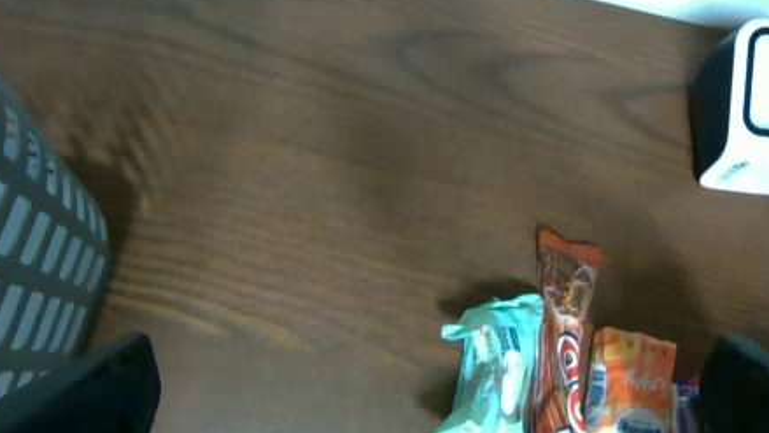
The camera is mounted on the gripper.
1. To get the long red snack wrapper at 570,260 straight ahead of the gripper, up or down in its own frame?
down
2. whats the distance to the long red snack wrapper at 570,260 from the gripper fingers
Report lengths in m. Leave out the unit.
0.361
